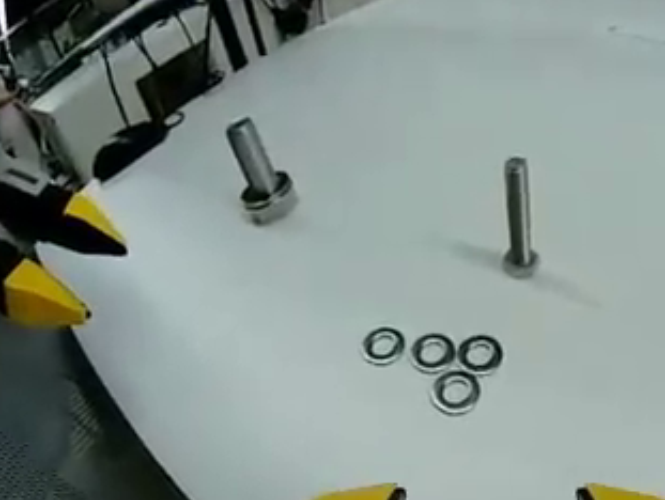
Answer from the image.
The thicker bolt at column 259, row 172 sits 11.4 inches from the camera.
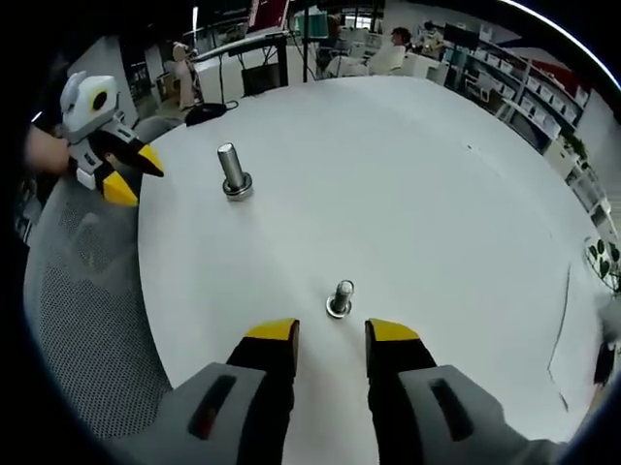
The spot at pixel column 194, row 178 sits 10.0 inches from the camera.
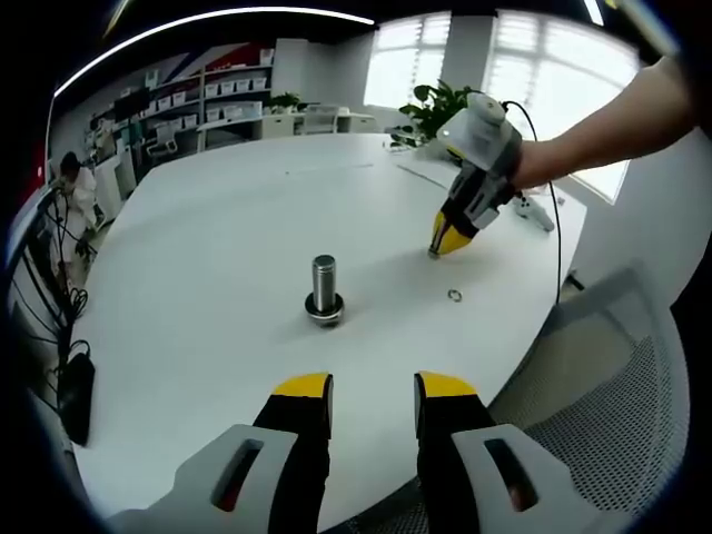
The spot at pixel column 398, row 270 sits 11.5 inches from the camera.
